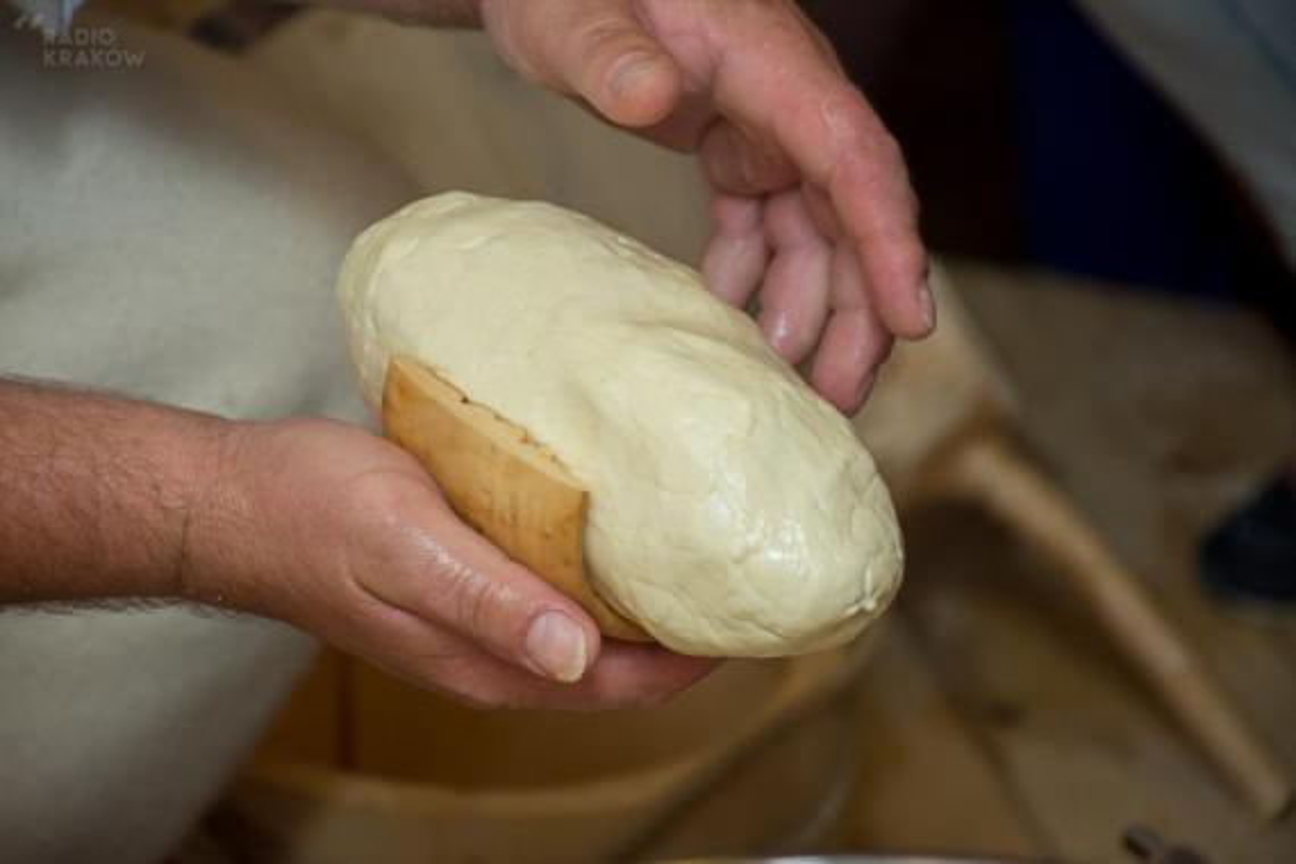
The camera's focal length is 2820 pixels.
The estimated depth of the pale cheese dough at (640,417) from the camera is 81.3 cm.
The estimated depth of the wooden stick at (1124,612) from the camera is 132.5 cm.
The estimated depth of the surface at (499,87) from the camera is 129.9 cm.
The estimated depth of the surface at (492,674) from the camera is 85.1 cm.
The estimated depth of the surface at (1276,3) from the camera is 114.2 cm.
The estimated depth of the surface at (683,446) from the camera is 80.6 cm.
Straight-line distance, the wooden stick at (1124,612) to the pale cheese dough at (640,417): 56.7 cm.
